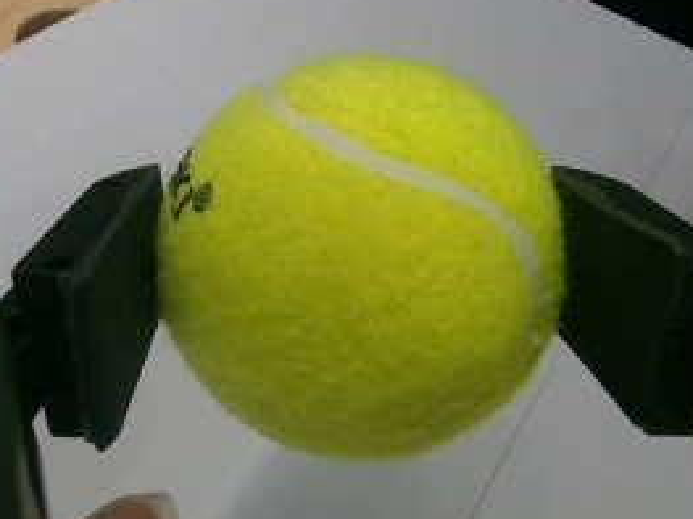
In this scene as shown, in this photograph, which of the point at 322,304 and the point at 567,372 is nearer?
the point at 322,304

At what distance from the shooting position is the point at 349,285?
81 mm

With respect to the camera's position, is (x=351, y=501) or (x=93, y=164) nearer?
(x=351, y=501)

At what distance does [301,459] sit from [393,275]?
5.30 inches

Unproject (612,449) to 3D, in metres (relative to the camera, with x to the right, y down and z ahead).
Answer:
(0.099, 0.071, 0.218)

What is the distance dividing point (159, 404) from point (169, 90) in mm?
162

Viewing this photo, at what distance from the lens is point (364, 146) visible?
0.274 ft

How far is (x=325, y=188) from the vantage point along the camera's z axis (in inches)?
3.22

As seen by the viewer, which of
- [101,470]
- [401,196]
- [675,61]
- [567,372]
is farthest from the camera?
[675,61]

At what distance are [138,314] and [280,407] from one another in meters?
0.028

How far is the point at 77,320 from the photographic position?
2.89 inches

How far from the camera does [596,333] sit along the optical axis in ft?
0.319

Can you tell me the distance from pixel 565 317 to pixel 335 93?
0.190ft

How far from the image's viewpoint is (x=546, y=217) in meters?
0.092

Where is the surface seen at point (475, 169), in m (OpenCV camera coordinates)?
(0.019, -0.013, 0.086)

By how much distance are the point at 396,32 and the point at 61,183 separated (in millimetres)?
208

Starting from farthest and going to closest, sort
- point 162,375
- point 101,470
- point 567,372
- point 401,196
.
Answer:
point 567,372 → point 162,375 → point 101,470 → point 401,196

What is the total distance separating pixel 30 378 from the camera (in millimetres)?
73

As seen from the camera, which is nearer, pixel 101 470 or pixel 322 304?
pixel 322 304

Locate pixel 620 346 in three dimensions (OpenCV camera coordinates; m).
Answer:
(0.043, 0.014, 0.091)

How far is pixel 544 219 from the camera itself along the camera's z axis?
9.1cm

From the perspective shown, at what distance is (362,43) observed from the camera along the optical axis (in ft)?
1.079

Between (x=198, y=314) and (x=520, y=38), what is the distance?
1.085 ft
